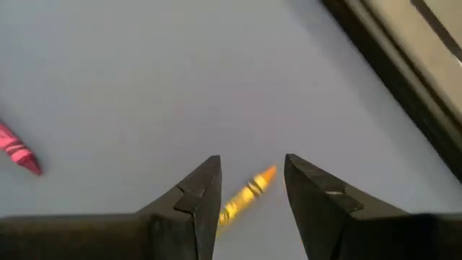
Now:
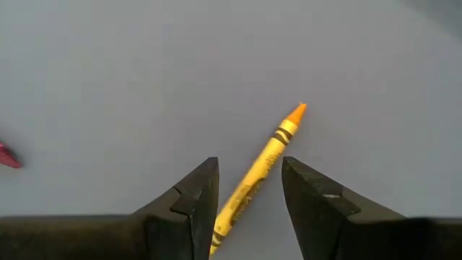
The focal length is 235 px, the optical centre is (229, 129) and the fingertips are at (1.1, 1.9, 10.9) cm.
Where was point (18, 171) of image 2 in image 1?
[40, 177]
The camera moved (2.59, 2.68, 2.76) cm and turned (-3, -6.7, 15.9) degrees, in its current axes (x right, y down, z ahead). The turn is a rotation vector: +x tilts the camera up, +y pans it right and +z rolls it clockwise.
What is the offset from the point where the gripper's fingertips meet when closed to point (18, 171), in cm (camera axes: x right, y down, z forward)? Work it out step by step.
Match in image 1: (40, 177)
Lens distortion: small
With the camera's turn undone = (40, 177) rotated by (3, 6.7, -15.9) degrees = (100, 203)
Disparity in x = 100 − 18 = 82 px
Pixels from centre = 100 − 229 = -129 px
Depth = (focal length × move right − pixels from centre × move ahead) ÷ disparity = (235 × 2.59 − (-129) × 2.76) ÷ 82 = (608.65 − (-356.04)) ÷ 82 = 964.69 ÷ 82 = 11.8 cm
Right of the camera = (x − centre x) × depth ÷ focal length = (18 − 229) × 11.8 ÷ 235 = -10.6 cm
Down from the camera = (y − centre y) × depth ÷ focal length = (171 − 129) × 11.8 ÷ 235 = 2.1 cm
From the fingertips = (right, down, depth) − fingertips = (-10.6, 2.1, 11.8) − (1.1, 1.9, 10.9) = (-11.7, 0.2, 0.9) cm
Between the fingers? no
